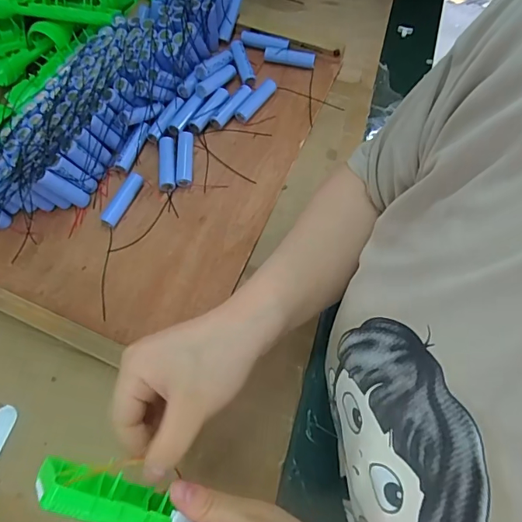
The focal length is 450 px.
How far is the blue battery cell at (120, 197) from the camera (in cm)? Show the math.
Edges: (140, 175), (105, 225)
Real size ~ 6.9 cm
Size in pixels = sqrt((140 - 105)**2 + (225 - 175)**2) = 61 px
Depth = focal length * real size / size in pixels = 450 * 6.9 / 61 = 50.9 cm
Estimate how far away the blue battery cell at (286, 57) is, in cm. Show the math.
Edges: (263, 54), (315, 61)
Real size ~ 6.9 cm
Size in pixels = sqrt((315 - 263)**2 + (61 - 54)**2) = 52 px
Depth = focal length * real size / size in pixels = 450 * 6.9 / 52 = 59.7 cm
